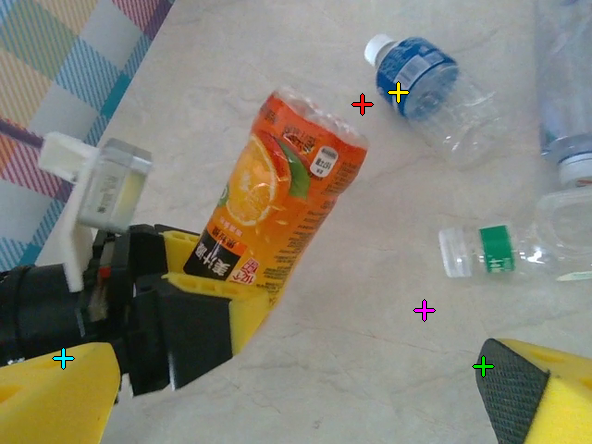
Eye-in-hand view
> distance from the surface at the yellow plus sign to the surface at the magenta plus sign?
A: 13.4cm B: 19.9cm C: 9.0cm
B
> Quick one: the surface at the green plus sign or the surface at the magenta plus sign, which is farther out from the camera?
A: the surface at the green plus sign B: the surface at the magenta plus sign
B
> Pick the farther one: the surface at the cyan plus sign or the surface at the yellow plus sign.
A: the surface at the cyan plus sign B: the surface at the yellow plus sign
B
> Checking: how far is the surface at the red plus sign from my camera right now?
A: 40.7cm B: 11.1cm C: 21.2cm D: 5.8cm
A
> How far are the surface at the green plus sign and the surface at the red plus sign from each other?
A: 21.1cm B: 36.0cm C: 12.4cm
B
